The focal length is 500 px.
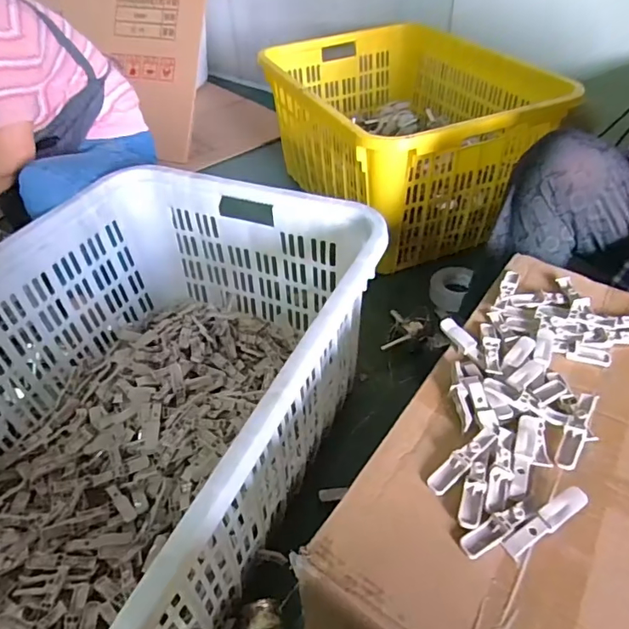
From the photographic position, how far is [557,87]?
1299mm

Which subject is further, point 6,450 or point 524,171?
point 6,450

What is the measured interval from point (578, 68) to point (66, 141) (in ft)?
5.648

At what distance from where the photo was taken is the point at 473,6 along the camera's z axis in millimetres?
1990

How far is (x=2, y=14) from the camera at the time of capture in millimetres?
966

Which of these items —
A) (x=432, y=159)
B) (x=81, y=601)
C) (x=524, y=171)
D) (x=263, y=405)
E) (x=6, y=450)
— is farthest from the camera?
(x=432, y=159)

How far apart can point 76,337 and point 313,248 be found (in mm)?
508

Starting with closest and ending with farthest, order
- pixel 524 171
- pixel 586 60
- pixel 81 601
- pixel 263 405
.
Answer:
pixel 263 405
pixel 81 601
pixel 524 171
pixel 586 60

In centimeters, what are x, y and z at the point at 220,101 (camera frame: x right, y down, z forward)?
(-41.9, -95.0, 222.2)

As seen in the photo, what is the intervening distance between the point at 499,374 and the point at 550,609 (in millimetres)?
266

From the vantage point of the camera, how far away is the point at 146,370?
3.206 feet

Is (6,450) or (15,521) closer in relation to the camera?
(15,521)

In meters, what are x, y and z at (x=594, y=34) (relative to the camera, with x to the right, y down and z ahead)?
(0.944, -0.944, 1.680)

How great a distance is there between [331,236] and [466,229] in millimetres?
653

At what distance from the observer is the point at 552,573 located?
0.471 meters

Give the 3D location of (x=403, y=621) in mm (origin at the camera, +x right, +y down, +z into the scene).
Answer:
(80, 275, 446)

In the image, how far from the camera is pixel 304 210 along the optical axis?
89.1cm

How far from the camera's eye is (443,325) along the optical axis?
2.289ft

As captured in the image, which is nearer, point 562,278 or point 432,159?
point 562,278

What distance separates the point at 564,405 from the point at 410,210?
747 mm

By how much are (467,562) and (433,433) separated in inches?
5.79

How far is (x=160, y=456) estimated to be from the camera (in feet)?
2.870

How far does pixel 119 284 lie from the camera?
1.062m
